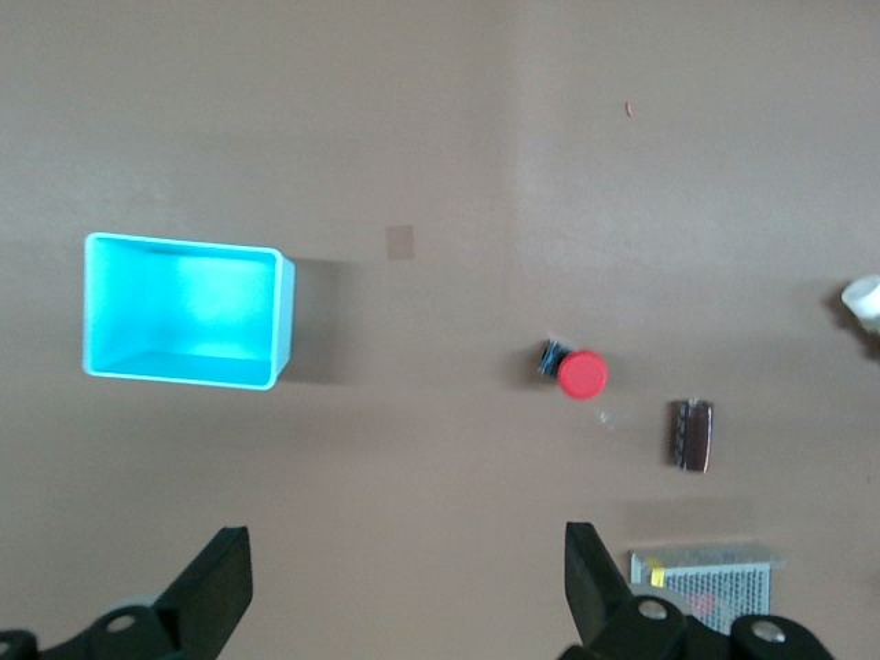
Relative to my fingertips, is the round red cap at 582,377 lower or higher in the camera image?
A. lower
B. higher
B. higher

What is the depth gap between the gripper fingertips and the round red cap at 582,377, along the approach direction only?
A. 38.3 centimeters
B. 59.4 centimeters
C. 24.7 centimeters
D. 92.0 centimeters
C. 24.7 centimeters

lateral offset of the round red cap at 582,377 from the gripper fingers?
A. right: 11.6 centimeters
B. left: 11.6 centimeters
A. right: 11.6 centimeters

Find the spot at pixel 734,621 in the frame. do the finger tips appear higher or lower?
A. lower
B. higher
B. higher

